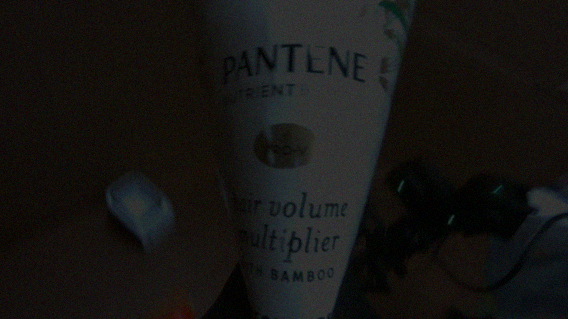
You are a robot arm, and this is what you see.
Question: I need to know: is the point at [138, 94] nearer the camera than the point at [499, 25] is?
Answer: yes

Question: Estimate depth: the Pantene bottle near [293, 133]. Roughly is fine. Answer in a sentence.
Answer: The Pantene bottle near [293, 133] has a depth from the camera of 6 centimeters.

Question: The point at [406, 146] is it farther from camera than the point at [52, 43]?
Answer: yes

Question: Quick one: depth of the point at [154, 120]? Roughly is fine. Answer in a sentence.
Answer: From where the picture was taken, the point at [154, 120] is about 65 centimeters away.

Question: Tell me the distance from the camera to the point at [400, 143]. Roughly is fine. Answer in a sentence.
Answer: The point at [400, 143] sits 106 centimeters from the camera.

